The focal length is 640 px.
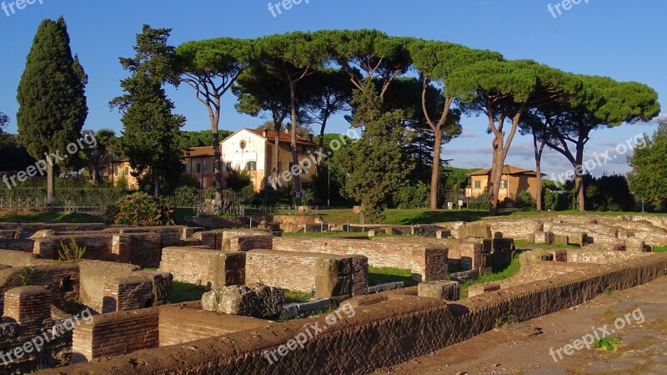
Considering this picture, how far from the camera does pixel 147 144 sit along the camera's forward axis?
108 feet

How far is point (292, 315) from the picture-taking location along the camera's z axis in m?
8.48

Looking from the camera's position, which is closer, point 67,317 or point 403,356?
point 403,356

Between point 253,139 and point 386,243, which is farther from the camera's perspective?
point 253,139

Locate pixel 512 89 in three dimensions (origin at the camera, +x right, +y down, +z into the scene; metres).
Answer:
(9.64, -5.26, 34.53)

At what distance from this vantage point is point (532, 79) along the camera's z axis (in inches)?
1347

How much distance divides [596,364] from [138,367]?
401 centimetres

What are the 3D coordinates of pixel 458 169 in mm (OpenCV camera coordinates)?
(11268, -1583, 57938)

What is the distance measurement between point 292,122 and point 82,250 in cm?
2637

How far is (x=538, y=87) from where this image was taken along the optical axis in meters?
35.9

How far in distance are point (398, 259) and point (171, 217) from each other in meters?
10.2

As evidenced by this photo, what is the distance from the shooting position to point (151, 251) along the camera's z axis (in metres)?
14.5

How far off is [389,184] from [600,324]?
20843 mm

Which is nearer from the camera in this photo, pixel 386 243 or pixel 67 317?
pixel 67 317

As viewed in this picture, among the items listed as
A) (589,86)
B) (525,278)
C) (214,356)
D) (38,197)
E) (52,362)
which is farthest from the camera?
(589,86)

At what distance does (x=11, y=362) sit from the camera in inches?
277

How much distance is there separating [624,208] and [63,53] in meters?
38.5

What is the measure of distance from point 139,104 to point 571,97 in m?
24.3

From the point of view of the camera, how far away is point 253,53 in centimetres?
3588

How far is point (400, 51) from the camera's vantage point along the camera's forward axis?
37500mm

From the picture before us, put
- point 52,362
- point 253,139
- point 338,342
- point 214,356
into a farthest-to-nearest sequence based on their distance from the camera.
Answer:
point 253,139, point 52,362, point 338,342, point 214,356

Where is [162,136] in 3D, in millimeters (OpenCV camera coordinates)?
(-8955, -2658, 33500)

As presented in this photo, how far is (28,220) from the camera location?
2589cm
